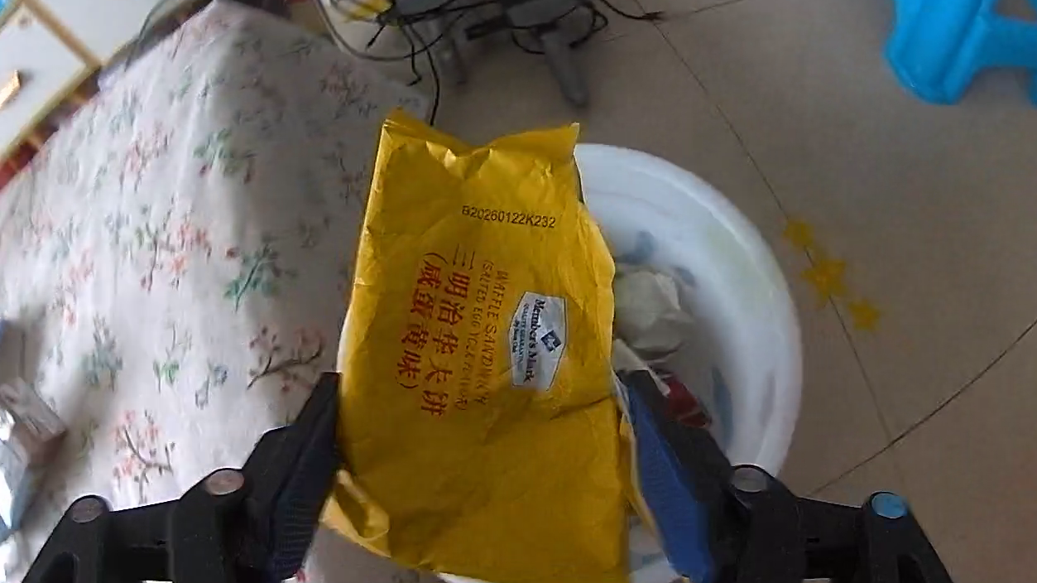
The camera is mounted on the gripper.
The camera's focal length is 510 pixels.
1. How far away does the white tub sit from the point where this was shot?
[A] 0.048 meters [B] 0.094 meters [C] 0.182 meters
[C] 0.182 meters
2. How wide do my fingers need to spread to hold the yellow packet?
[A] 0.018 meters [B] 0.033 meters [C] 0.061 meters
[C] 0.061 meters
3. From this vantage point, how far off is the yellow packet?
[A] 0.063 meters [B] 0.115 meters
[B] 0.115 meters
